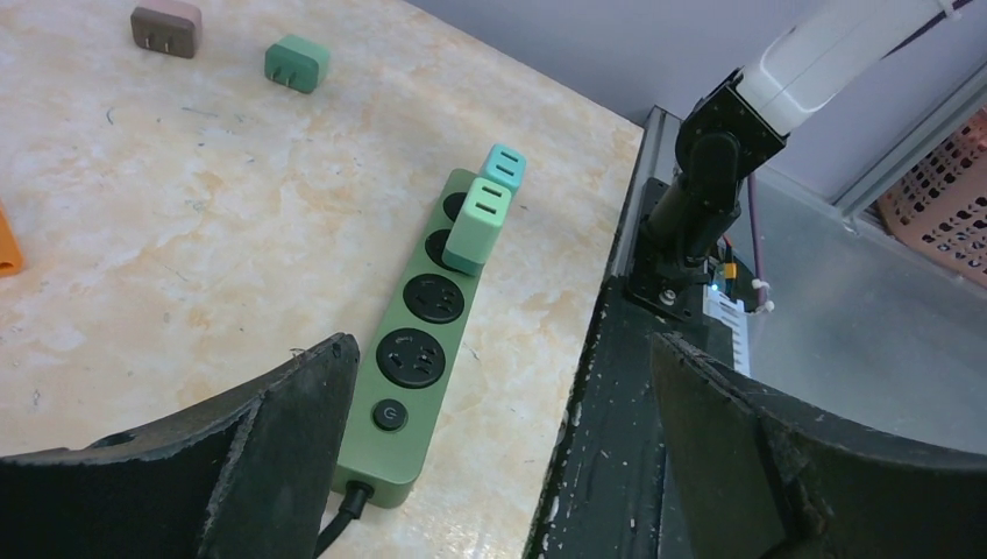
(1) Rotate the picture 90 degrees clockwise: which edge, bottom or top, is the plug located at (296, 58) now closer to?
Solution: top
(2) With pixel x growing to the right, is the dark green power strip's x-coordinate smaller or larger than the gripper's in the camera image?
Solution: smaller
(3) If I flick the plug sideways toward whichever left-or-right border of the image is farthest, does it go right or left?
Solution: right
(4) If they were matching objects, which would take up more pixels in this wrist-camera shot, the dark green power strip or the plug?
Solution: the dark green power strip
